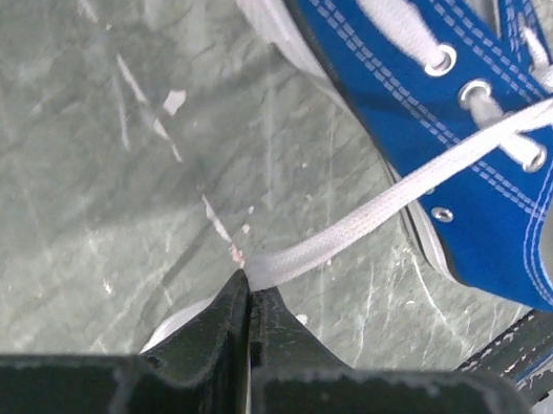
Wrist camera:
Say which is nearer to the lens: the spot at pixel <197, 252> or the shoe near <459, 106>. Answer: the shoe near <459, 106>
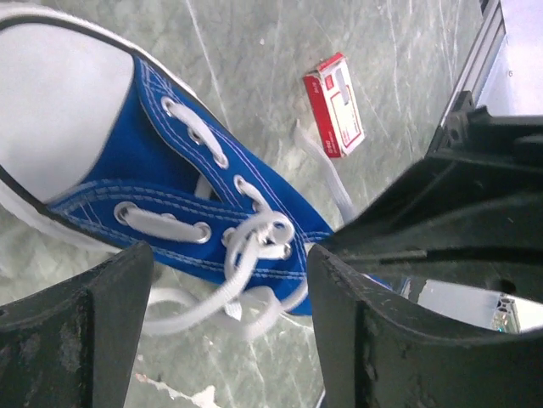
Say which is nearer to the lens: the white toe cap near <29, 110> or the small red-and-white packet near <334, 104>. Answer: the white toe cap
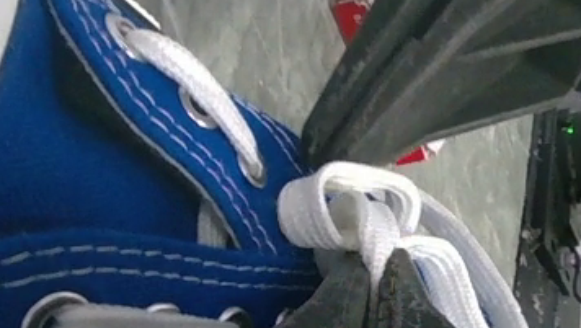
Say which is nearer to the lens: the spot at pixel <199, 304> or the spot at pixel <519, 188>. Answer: the spot at pixel <199, 304>
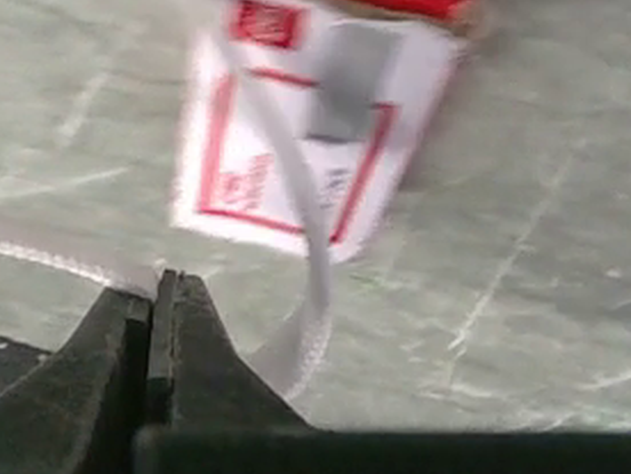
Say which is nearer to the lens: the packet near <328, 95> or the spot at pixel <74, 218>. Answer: the packet near <328, 95>
